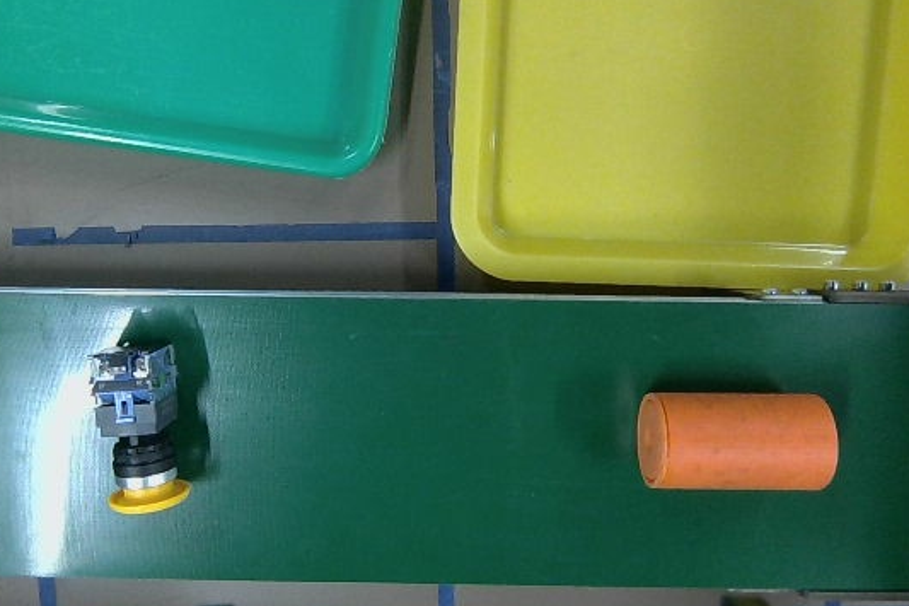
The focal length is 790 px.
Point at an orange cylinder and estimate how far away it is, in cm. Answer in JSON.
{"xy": [701, 439], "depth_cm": 36.7}
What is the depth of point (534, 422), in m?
0.40
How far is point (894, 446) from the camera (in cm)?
39.9
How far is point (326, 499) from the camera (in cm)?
40.2
